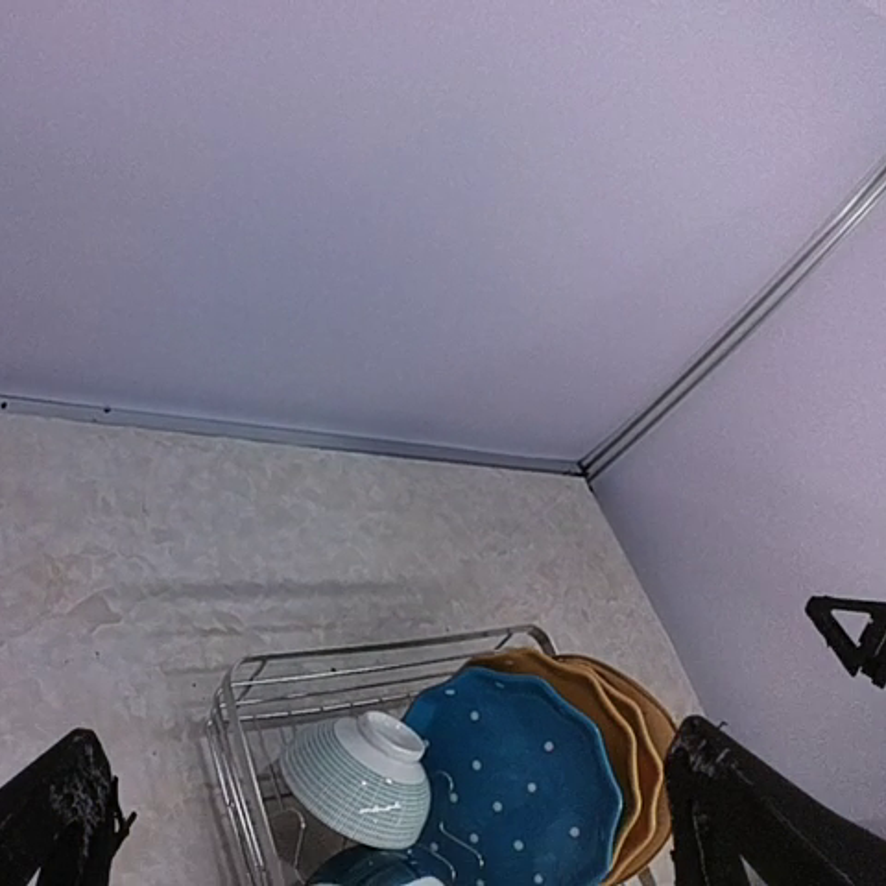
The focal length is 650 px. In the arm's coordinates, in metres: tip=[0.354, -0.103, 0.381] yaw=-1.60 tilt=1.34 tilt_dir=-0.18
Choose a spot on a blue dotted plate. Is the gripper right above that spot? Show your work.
Blue dotted plate: pixel (517, 766)
Spot straight below the gripper: below the image
Error right in the image ≈ 0.258 m
Error up in the image ≈ 0.118 m
Image right, in the arm's axes = (cos(yaw), sin(yaw)) = (cos(-1.60), sin(-1.60)) = (-0.029, -1.000)
Image up, in the arm's axes = (-sin(yaw), cos(yaw)) = (1.000, -0.029)
Move = error right × image right + error up × image up = 0.258 × (-0.029, -1.000) + 0.118 × (1.000, -0.029) = (0.111, -0.261) m
Goal = tip + move = (0.354, -0.103) + (0.111, -0.261) = (0.465, -0.364) m
Length of the move = √(0.111² + (-0.261)²) = 0.284 m
Lined up (within 0.02 m)? 0.284 ≥ 0.02, so no
